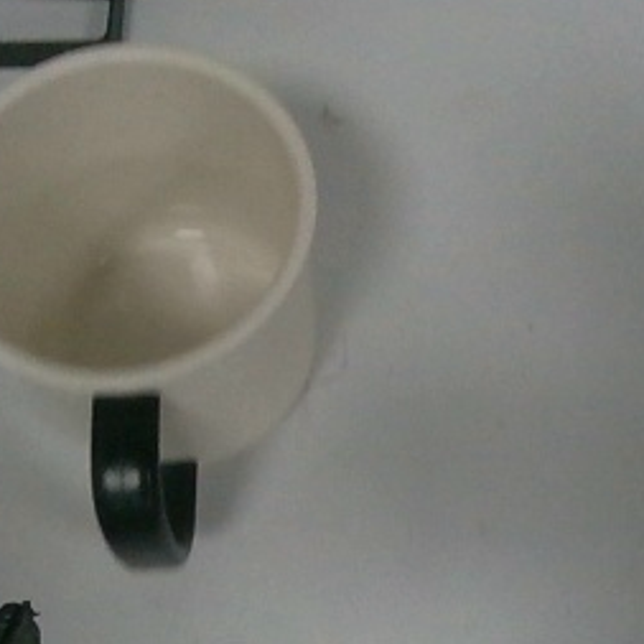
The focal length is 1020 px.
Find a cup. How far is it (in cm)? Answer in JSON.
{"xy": [120, 210], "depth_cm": 32.6}
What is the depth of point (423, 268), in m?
0.33
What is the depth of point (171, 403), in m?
0.25
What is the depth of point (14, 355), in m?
0.23
